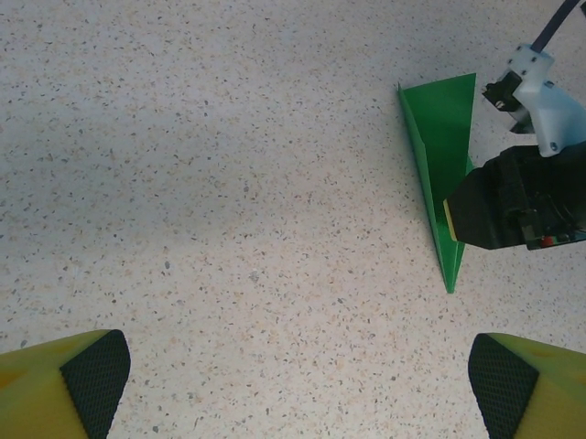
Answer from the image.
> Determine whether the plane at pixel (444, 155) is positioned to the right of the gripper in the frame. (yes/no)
Yes.
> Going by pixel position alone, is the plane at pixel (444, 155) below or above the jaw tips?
Above.
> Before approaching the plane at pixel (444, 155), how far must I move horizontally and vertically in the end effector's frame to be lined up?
Right: 143 mm, down: 31 mm.
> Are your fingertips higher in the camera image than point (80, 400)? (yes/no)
Yes.
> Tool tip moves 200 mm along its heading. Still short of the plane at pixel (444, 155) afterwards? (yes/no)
Yes.
